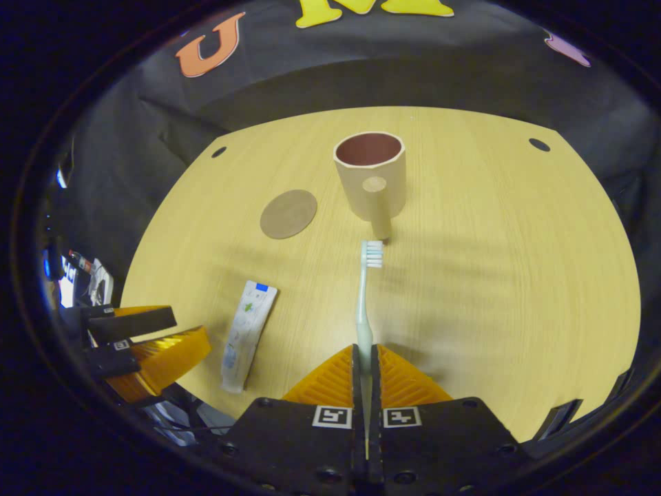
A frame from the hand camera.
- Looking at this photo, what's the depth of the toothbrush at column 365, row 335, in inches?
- 5.4 inches
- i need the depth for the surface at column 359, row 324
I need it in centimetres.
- 14.2 centimetres
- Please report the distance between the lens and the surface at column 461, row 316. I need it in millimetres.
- 186 millimetres
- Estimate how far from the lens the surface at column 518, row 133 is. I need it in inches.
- 11.8 inches
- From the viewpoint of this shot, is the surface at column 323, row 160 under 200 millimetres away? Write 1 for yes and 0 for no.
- 0
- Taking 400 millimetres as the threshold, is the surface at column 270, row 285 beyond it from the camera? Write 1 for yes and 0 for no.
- 0
